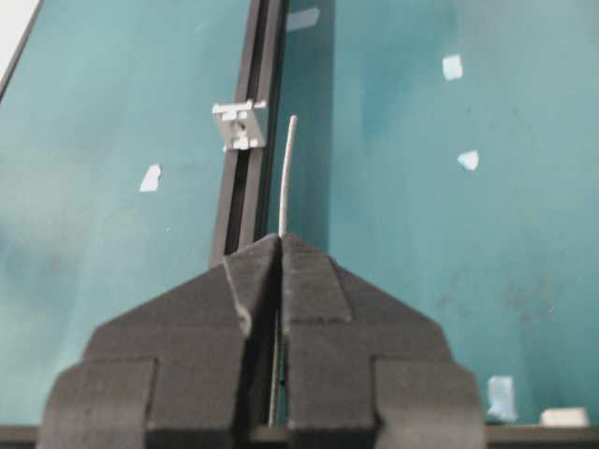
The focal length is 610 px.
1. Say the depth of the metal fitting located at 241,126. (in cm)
About 29.0 centimeters from the camera.
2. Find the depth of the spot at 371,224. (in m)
I'd estimate 0.306 meters.
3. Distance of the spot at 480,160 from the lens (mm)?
It's about 314 millimeters away.
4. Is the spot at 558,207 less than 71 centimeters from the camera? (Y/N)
Y
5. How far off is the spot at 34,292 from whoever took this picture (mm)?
Roughly 323 millimeters from the viewpoint.
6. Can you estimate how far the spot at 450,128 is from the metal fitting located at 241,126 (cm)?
roughly 11.7 centimeters
